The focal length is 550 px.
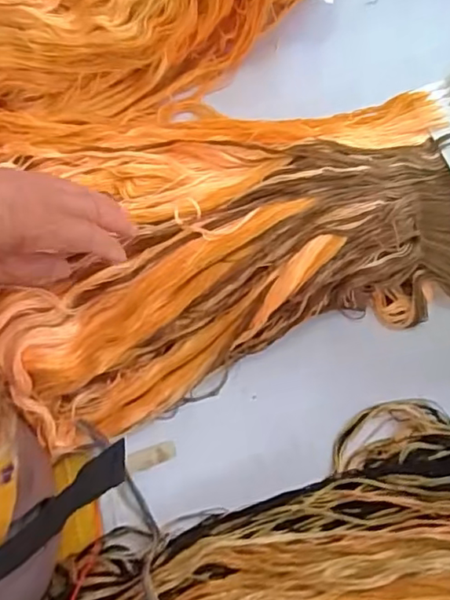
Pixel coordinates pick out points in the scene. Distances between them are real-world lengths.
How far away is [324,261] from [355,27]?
0.29m

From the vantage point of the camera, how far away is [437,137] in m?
0.41

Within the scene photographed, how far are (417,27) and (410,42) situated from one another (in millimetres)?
20

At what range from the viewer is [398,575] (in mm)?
404

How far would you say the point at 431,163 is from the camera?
0.40 metres

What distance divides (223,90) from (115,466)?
35.5 centimetres

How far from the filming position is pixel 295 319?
464 mm

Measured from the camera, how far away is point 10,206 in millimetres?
347

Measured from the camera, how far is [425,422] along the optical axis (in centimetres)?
46.8

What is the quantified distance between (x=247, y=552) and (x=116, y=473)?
111 mm

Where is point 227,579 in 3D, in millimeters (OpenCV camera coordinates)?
(10, 188, 449)

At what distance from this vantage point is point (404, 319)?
480mm

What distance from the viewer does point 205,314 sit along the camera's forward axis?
46.2 cm

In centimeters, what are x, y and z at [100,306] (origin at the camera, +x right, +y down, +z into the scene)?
(-9.2, -0.2, 46.8)

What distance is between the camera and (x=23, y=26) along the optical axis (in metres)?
0.51

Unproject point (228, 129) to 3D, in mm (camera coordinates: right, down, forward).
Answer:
(5, -169, 517)
